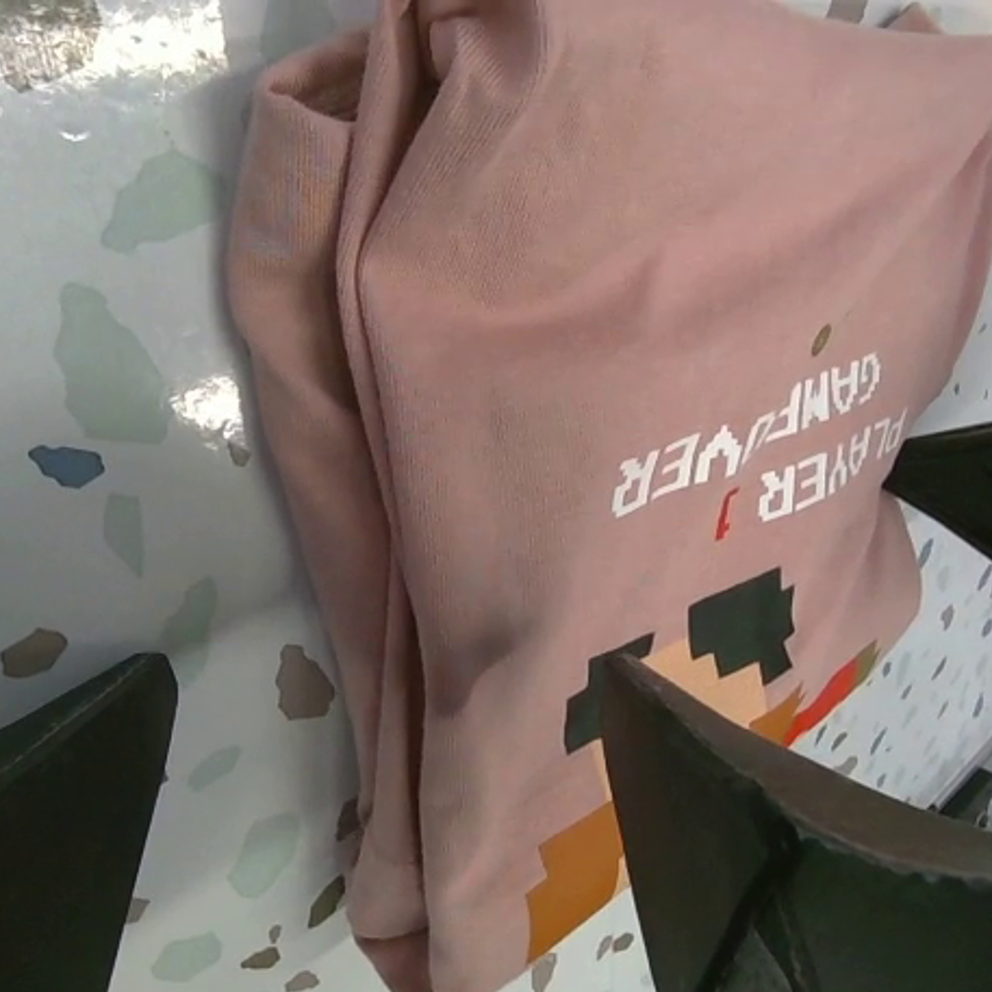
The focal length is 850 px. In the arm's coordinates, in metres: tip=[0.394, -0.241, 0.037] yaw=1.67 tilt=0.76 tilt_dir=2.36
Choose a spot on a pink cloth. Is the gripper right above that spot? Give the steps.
Pink cloth: at (611, 281)
Going straight down, the gripper lands at: (330, 628)
Error right in the picture ≈ 0.051 m
Error up in the picture ≈ 0.063 m
Picture right, in the arm's axes = (cos(yaw), sin(yaw)) = (cos(1.67), sin(1.67)) = (-0.099, 0.995)
Picture up, in the arm's axes = (-sin(yaw), cos(yaw)) = (-0.995, -0.099)
Move = error right × picture right + error up × picture up = 0.051 × (-0.099, 0.995) + 0.063 × (-0.995, -0.099) = (-0.068, 0.045) m
Target = tip + move = (0.394, -0.241) + (-0.068, 0.045) = (0.326, -0.196) m
Distance to move = √((-0.068)² + 0.045²) = 0.082 m
Lined up (within 0.02 m)? 0.082 ≥ 0.02, so no
